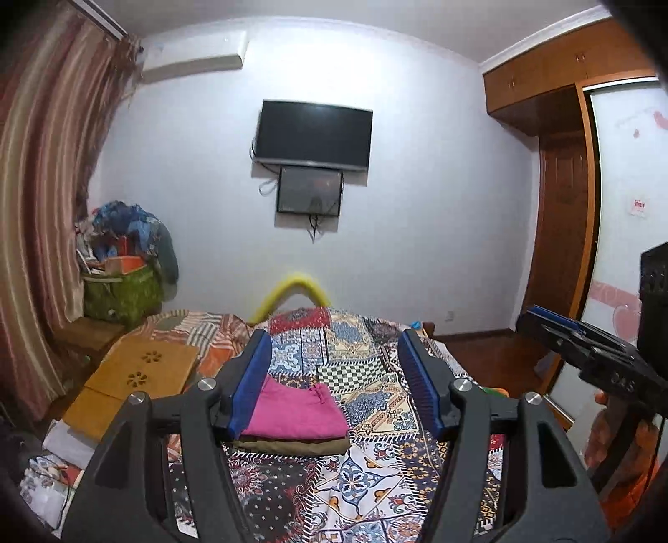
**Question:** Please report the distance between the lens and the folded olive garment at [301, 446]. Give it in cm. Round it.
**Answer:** I'd say 42 cm.

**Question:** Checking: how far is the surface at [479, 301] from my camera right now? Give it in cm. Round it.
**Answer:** It's roughly 202 cm from the lens.

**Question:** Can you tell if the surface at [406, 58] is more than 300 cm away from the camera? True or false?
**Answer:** false

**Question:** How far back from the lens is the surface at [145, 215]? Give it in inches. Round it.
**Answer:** I'd say 49 in.

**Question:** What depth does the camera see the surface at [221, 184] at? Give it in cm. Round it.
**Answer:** The depth is 149 cm.

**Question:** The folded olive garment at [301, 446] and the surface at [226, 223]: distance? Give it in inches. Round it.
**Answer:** Just about 57 in.

